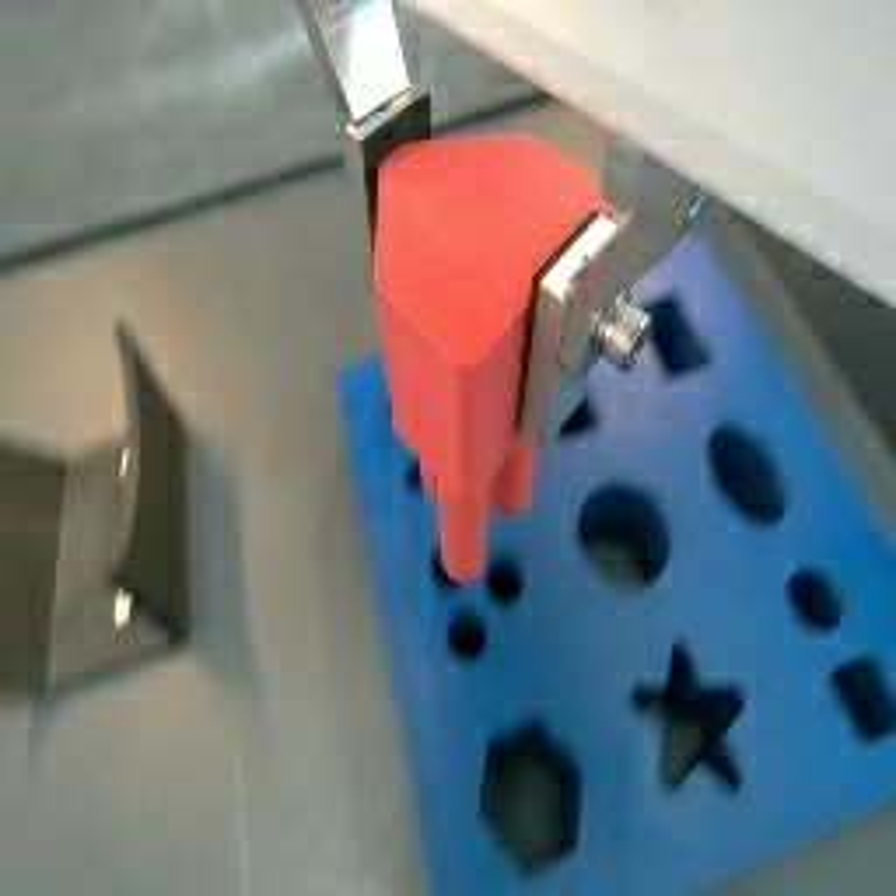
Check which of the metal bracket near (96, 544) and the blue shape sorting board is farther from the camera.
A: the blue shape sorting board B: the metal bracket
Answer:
B
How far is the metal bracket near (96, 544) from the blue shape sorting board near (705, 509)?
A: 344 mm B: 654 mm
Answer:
A
